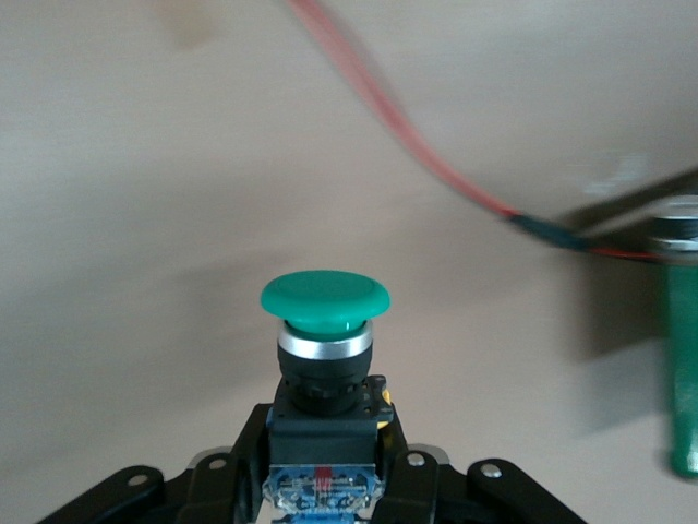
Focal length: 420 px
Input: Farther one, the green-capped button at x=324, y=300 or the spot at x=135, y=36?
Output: the spot at x=135, y=36
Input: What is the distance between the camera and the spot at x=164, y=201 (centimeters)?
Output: 22.3 centimeters
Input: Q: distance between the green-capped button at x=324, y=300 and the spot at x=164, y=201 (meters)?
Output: 0.148 meters
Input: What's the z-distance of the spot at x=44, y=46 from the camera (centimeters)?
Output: 19.2 centimeters
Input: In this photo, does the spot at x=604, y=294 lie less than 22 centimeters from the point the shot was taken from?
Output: no
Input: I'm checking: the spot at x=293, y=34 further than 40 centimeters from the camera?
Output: no
